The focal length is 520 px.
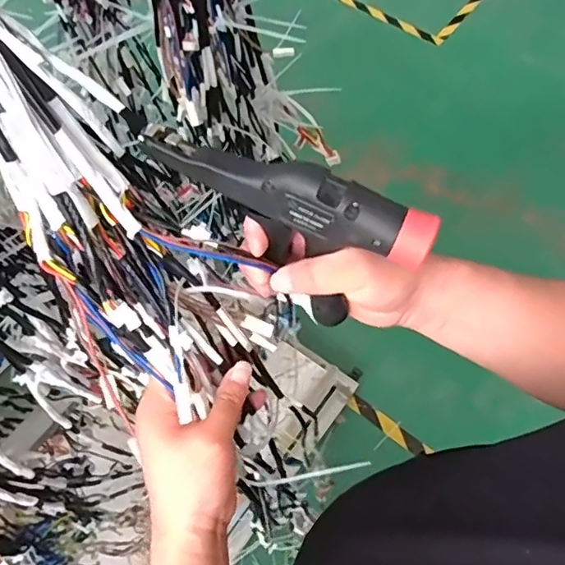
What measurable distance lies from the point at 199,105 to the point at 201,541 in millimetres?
500

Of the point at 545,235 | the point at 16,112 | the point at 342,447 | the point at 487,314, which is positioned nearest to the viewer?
the point at 16,112

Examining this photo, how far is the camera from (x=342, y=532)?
0.360 metres

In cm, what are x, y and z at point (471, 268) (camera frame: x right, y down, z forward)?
(14.1, -1.0, 38.5)

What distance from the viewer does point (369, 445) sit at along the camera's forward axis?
1.450 meters

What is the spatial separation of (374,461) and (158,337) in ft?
3.909

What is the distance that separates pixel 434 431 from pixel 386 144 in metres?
1.231

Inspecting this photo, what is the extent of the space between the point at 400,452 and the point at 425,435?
0.087 meters

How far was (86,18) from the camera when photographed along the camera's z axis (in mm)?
647

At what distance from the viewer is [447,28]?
214.7 cm

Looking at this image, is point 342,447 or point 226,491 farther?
point 342,447

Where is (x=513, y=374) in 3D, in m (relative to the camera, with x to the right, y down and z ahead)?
(0.187, 0.074, 0.418)

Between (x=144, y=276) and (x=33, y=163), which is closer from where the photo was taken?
(x=33, y=163)

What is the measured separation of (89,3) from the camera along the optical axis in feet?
2.097

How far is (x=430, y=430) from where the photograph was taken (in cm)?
144.6

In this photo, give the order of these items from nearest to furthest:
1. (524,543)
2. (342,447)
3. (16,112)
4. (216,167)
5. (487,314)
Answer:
(524,543), (16,112), (216,167), (487,314), (342,447)

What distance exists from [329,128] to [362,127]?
153 millimetres

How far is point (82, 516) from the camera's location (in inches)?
30.72

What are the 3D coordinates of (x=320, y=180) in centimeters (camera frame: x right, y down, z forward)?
(2.3, -6.2, 31.3)

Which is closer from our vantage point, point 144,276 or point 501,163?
point 144,276

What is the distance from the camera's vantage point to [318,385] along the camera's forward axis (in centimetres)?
148.3

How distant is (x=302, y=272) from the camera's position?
348 mm

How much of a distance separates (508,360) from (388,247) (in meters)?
0.161
